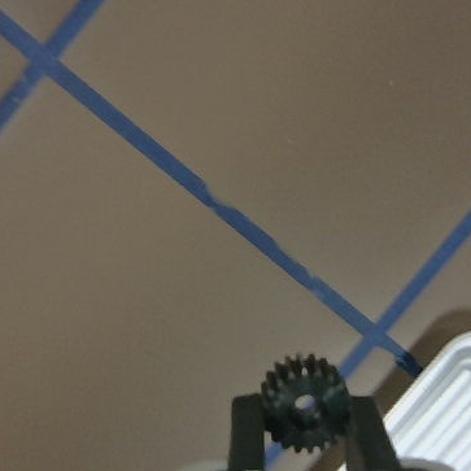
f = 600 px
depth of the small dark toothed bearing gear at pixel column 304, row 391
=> Depth: 15.1 cm.
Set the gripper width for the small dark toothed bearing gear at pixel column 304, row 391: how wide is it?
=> Just about 2.1 cm.
